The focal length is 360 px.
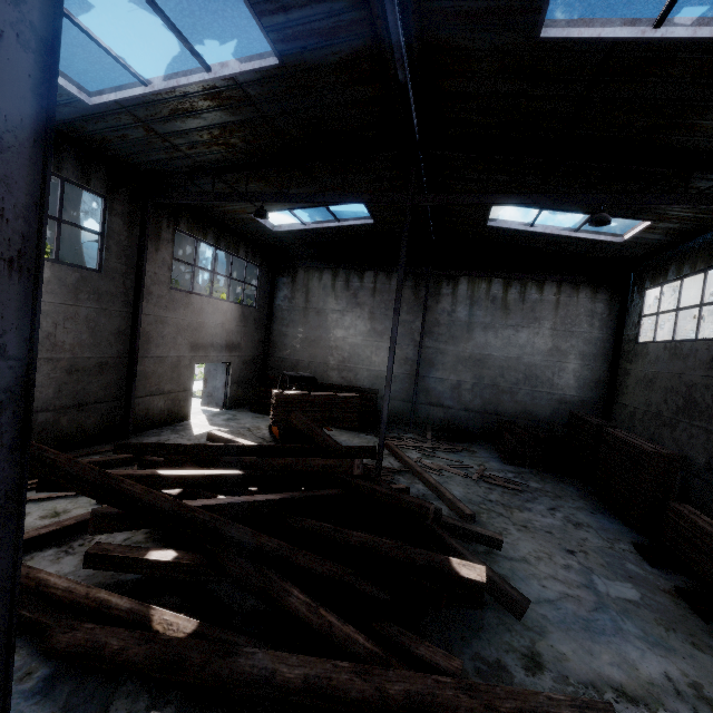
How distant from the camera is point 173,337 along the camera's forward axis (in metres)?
12.5

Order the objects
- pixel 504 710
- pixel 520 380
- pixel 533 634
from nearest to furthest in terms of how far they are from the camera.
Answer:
pixel 504 710 → pixel 533 634 → pixel 520 380

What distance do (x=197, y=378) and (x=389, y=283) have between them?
639 inches

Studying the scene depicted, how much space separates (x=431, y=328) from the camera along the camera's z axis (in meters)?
16.5

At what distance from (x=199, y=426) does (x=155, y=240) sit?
656 centimetres

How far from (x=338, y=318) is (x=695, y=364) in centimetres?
1312

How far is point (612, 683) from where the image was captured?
4273 mm

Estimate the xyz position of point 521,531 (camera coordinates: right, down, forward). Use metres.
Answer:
(3.62, 3.84, 7.80)

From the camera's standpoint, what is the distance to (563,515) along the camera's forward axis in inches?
351

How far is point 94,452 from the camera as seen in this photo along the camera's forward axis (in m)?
9.43

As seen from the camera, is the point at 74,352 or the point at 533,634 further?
the point at 74,352

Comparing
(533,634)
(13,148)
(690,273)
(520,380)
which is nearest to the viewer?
(13,148)

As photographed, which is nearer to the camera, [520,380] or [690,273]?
[690,273]

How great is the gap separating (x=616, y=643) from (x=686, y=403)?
324 inches

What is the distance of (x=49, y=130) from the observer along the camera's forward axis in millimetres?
1170

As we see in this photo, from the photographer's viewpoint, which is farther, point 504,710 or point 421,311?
point 421,311

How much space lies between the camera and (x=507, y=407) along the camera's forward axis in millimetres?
15734

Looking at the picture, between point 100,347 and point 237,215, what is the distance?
680cm

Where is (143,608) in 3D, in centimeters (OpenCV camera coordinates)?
(-243, 288, 406)

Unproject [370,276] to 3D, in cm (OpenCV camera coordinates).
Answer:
(67, -385, 1725)

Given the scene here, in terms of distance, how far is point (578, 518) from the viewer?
28.9ft

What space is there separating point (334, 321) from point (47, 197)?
16.6 metres

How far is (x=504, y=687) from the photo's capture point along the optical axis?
2994mm
